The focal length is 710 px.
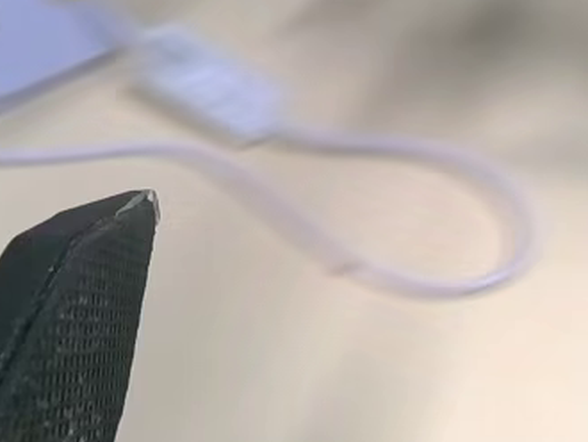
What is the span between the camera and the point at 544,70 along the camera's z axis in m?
0.36

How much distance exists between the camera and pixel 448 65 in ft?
1.12

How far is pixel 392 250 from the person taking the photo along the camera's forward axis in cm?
26.2

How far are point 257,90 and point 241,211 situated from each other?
0.216 ft

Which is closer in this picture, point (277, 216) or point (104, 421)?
point (104, 421)

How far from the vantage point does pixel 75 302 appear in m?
0.07

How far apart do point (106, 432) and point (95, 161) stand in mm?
188

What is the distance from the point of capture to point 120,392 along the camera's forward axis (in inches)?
3.57

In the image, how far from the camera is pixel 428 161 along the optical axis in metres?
0.30

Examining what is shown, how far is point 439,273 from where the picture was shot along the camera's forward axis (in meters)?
0.26

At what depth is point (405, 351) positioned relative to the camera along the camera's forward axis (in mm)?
237

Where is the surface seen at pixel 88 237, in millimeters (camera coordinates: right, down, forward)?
(-23, 2, 80)

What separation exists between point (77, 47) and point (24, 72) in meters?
0.02

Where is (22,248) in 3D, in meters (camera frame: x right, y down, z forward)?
(-0.029, 0.003, 0.078)

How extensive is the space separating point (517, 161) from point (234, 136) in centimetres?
12.7

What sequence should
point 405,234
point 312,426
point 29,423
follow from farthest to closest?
point 405,234
point 312,426
point 29,423

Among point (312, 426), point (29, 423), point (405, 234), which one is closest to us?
point (29, 423)

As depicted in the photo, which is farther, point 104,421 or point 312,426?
point 312,426

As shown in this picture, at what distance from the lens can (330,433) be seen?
21.4 cm

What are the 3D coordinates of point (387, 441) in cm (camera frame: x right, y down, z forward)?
(2.8, 6.5, 21.6)

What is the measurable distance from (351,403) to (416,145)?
124 mm

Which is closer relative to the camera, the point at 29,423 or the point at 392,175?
the point at 29,423

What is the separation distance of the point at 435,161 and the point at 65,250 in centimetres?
23.8
